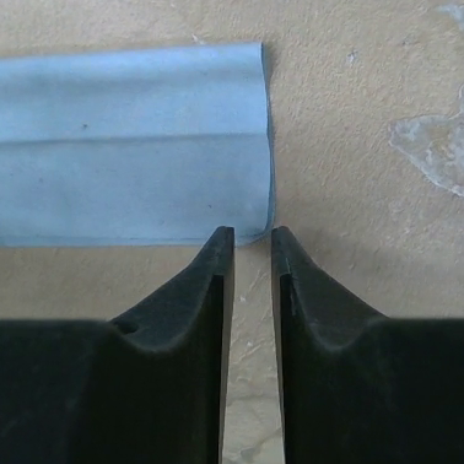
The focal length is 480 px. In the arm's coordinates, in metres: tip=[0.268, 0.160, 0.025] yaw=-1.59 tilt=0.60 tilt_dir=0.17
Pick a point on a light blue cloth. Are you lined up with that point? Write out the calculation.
Light blue cloth: pixel (138, 147)
Where the gripper would land, going straight down: (258, 219)
Gap right in the image ≈ -0.040 m
Gap up in the image ≈ 0.024 m
Image right, in the arm's axes = (cos(yaw), sin(yaw)) = (cos(-1.59), sin(-1.59)) = (-0.019, -1.000)
Image up, in the arm's axes = (-sin(yaw), cos(yaw)) = (1.000, -0.019)
Move = gap right × image right + gap up × image up = -0.040 × (-0.019, -1.000) + 0.024 × (1.000, -0.019) = (0.025, 0.040) m
Goal = tip + move = (0.268, 0.160) + (0.025, 0.040) = (0.293, 0.200) m
Distance to move = √(0.025² + 0.040²) = 0.047 m
Lined up (within 0.02 m)? 0.047 ≥ 0.02, so no
